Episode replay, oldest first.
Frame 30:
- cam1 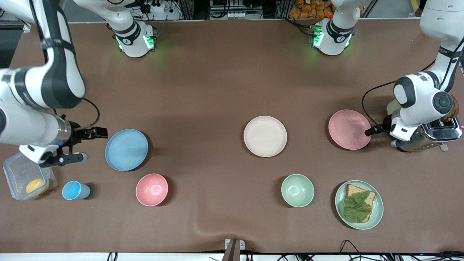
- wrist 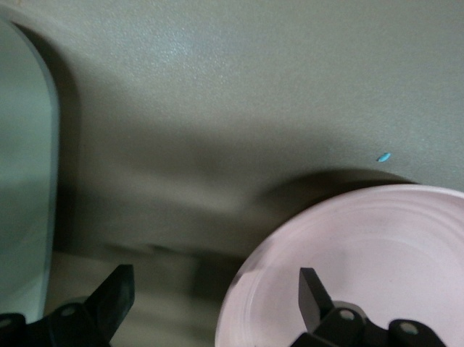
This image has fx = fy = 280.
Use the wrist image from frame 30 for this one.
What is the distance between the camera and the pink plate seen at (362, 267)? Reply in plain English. The pink plate seen at (362, 267) sits about 178mm away.
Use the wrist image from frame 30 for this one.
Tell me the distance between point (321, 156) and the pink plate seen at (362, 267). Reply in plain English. About 78mm apart.
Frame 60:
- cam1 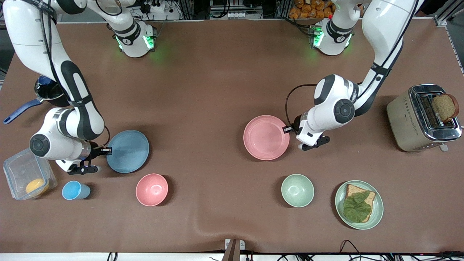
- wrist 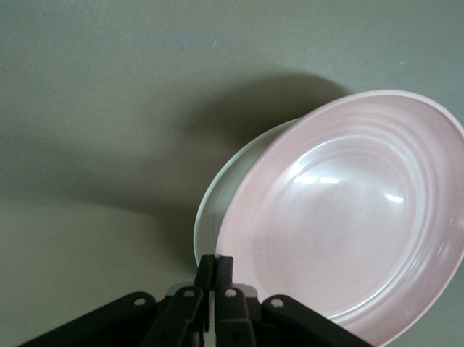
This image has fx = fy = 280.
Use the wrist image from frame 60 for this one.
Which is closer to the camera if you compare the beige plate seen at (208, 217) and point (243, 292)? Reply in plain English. Point (243, 292) is closest.
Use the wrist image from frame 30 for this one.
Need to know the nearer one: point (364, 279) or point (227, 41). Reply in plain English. It looks like point (227, 41) is nearer.
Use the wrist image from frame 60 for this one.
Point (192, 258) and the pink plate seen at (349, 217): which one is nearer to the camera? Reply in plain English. Closer: the pink plate seen at (349, 217)
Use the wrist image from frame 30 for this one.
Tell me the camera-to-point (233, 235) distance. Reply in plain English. About 174mm.
